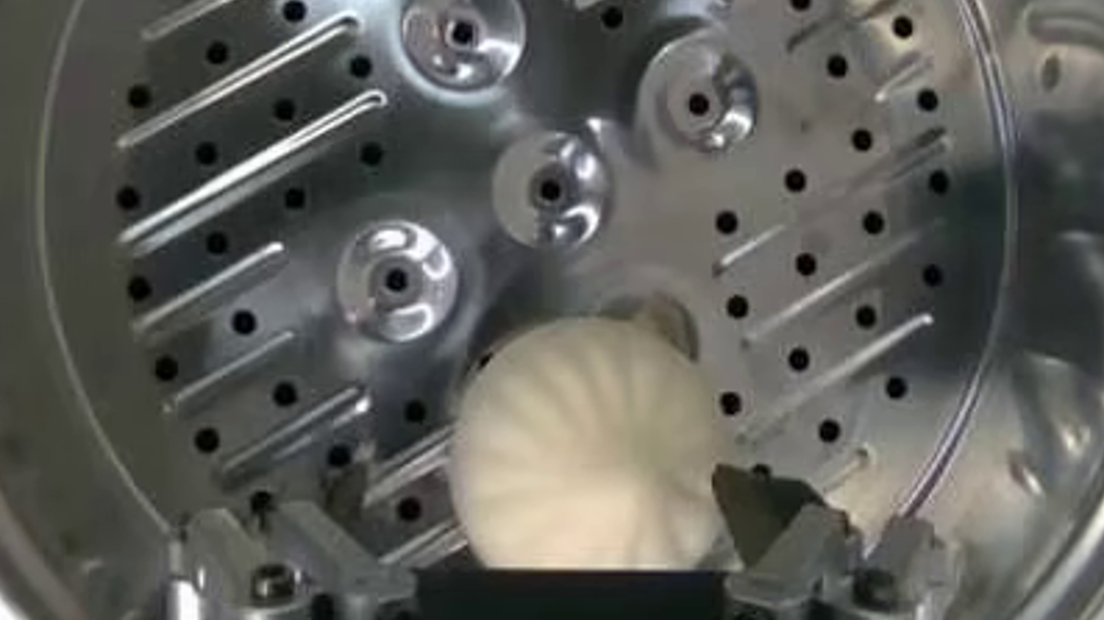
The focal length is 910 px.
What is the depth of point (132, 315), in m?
0.253
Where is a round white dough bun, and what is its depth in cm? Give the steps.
Location: (590, 440)
Edge pixels: (454, 444), (727, 444)
Apparent size = 727 − 454 = 273 px
Actual size ≈ 7.0 cm
Distance from the camera = focal length × actual size / apparent size = 910 × 7.0 / 273 = 23.3 cm
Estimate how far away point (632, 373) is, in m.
0.227
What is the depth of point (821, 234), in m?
0.271
